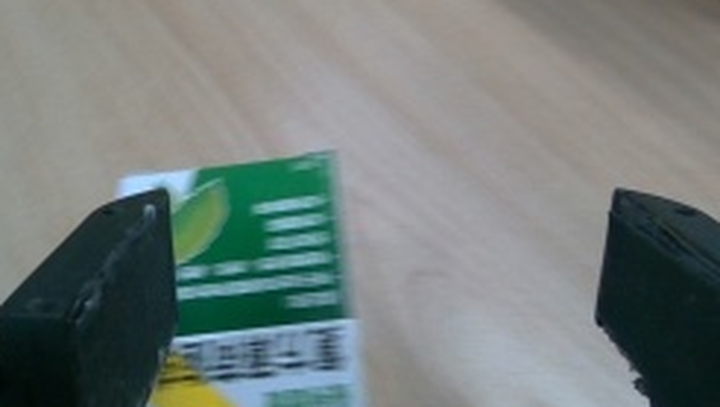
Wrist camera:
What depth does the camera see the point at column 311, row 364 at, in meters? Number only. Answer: 0.111
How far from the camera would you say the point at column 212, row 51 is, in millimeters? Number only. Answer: 211
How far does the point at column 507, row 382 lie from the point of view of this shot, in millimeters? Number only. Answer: 155
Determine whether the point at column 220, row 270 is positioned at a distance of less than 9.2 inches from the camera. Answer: yep
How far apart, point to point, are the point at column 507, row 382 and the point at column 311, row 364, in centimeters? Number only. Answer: 6.4
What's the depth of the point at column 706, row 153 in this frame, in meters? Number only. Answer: 0.185
